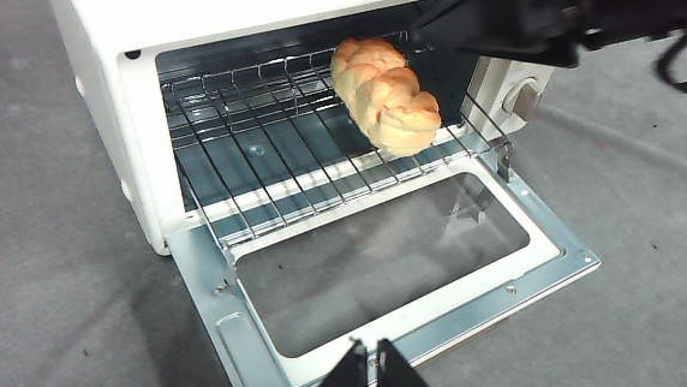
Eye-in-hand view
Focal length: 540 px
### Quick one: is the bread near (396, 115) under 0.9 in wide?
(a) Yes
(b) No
(b)

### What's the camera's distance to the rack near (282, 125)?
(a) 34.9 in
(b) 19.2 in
(b)

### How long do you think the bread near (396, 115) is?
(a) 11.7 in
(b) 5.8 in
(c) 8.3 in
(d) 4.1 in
(d)

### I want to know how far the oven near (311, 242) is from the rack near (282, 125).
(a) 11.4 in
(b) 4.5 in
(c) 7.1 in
(b)

